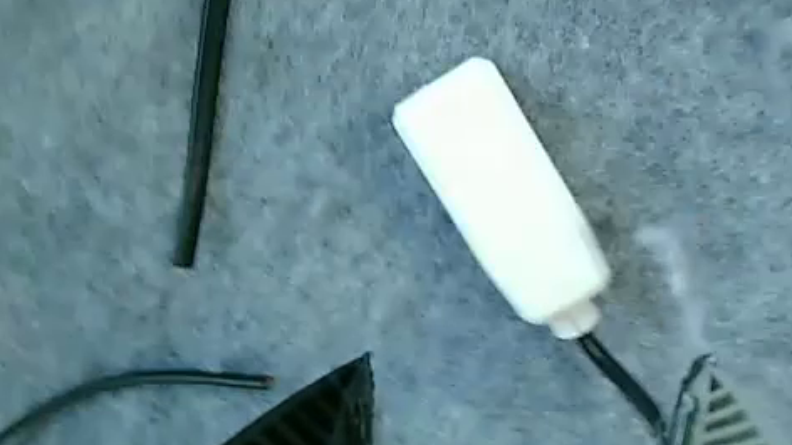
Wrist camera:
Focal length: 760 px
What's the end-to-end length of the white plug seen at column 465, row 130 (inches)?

2.5 in

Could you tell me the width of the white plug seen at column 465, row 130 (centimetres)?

2.3 cm

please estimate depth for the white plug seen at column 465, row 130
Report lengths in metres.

0.153 m

